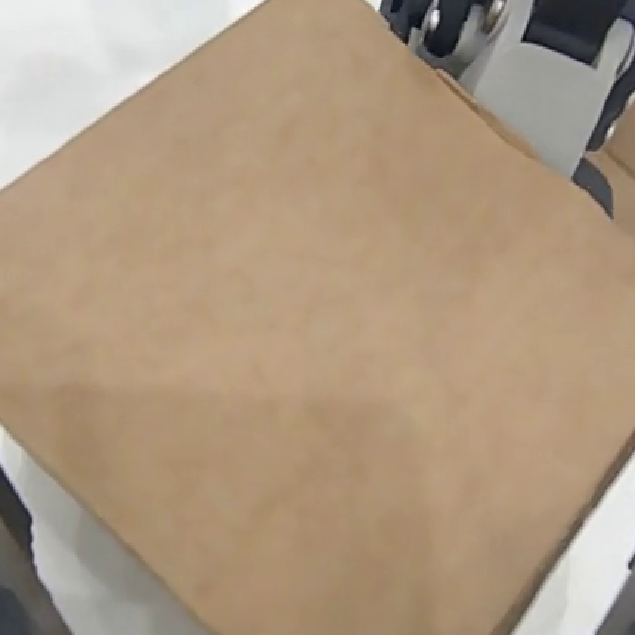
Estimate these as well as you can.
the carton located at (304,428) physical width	82 mm
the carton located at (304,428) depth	84 mm
